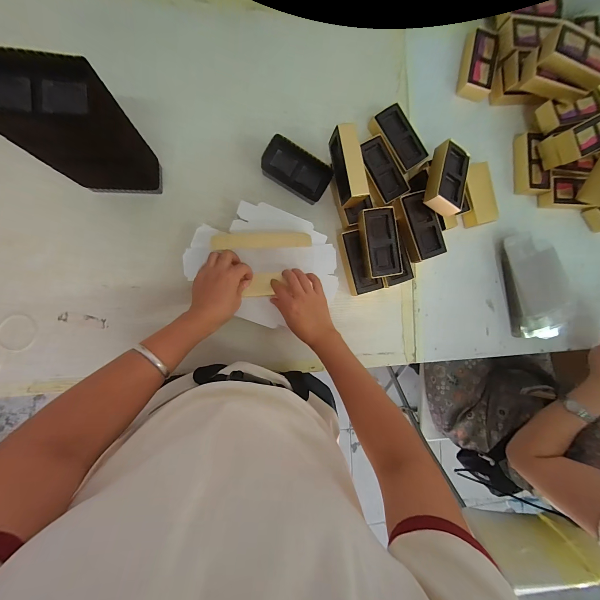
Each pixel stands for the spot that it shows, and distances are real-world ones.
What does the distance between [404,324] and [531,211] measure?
15.17 inches

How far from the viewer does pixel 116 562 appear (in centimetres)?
14.2

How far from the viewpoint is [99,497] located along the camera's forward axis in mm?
182

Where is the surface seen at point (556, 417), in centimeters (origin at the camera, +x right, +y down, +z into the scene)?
(51.0, 23.4, 55.2)

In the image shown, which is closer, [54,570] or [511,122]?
[54,570]

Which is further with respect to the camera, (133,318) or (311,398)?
(133,318)

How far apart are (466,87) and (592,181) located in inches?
12.07

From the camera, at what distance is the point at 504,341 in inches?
22.62

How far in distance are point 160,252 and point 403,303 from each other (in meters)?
0.456

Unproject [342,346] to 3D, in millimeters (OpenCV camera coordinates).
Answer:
(63, 68, 411)

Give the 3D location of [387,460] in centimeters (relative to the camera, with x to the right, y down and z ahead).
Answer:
(9.8, 18.1, 31.3)

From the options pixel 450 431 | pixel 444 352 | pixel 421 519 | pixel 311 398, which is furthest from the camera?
pixel 450 431

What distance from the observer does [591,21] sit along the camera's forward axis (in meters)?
0.564

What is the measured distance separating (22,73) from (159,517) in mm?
404

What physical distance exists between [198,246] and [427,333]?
0.452m

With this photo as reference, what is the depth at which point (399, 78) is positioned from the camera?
53.9 centimetres

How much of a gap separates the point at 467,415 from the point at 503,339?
29.2 cm

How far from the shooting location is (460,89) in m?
0.548

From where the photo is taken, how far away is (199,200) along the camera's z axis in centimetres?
48.4

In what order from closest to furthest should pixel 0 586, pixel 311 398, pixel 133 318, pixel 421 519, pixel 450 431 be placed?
pixel 0 586, pixel 421 519, pixel 311 398, pixel 133 318, pixel 450 431

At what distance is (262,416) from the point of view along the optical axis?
0.300 m

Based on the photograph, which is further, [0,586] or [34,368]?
[34,368]

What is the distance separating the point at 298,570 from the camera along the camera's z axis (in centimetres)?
15.9
